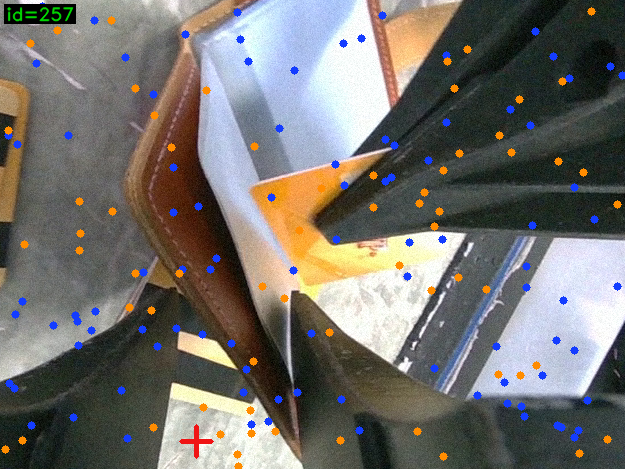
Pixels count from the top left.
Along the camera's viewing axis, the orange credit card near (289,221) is 135 millimetres out.
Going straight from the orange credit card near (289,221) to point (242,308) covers 35 millimetres.
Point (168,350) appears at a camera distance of 120 millimetres.
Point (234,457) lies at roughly 222 millimetres from the camera.
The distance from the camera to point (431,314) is 312 millimetres.
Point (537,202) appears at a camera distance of 128 millimetres.
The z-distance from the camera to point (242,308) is 108 millimetres.
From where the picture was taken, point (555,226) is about 126 millimetres away.
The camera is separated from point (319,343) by 100 millimetres.
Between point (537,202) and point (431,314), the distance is 194 millimetres.
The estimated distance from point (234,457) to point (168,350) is 126 millimetres.
